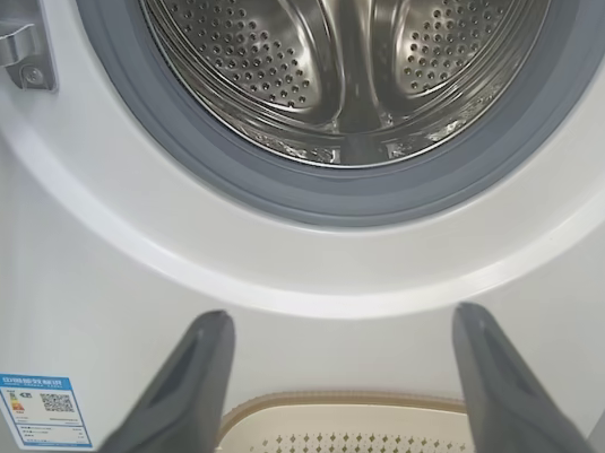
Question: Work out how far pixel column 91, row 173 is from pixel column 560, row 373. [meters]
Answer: Roughly 0.424 m in a straight line.

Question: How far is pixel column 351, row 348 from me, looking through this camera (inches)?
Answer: Approximately 18.5 in.

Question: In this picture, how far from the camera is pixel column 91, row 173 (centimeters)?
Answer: Somewhere near 39.2 cm.

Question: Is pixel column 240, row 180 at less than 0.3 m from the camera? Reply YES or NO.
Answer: NO

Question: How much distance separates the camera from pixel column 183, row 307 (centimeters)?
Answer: Estimated at 44.0 cm.

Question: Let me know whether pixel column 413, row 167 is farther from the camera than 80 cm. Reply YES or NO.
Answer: NO

